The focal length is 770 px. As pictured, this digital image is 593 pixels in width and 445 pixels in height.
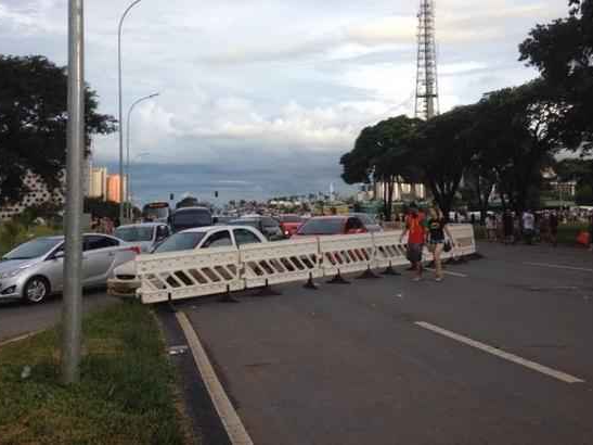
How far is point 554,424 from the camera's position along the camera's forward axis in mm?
6061

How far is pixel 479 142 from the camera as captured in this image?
5090 centimetres

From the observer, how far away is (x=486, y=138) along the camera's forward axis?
163 feet

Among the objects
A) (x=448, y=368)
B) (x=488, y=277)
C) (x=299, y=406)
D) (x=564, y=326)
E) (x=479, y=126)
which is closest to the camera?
(x=299, y=406)

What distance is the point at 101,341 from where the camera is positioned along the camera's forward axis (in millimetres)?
9605

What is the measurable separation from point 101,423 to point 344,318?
6.82 m

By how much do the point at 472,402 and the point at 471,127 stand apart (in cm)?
4671

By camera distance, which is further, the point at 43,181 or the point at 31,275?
the point at 43,181

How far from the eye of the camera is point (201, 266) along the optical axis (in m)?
15.1

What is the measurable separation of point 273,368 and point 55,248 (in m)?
10.6

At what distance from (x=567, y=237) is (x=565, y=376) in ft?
117

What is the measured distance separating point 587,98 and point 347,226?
14.8 m

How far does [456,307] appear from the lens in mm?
12995

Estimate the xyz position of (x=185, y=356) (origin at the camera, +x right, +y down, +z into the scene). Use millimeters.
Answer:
(-1363, 1651, 9468)

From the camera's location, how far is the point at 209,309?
561 inches

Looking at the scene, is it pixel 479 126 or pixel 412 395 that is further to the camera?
pixel 479 126

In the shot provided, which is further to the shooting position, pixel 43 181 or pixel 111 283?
pixel 43 181

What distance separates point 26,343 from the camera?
978 cm

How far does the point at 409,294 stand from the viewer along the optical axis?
602 inches

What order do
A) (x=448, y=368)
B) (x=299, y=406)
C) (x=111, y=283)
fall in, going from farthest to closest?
(x=111, y=283) → (x=448, y=368) → (x=299, y=406)

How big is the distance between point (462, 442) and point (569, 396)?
67.9 inches

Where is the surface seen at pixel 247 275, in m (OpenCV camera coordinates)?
(-1.01, 1.09, 15.88)

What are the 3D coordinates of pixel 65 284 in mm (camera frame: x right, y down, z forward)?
(-2089, 564, 6960)
